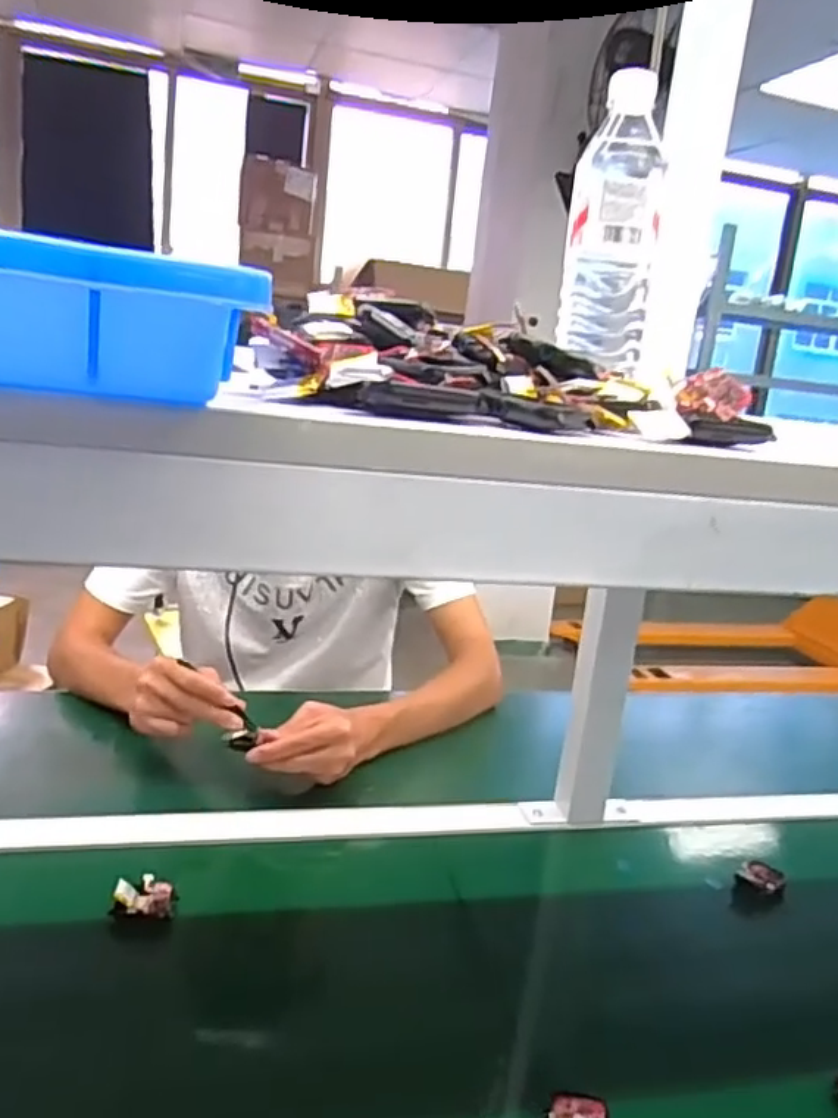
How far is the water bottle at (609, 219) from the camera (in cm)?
60.0
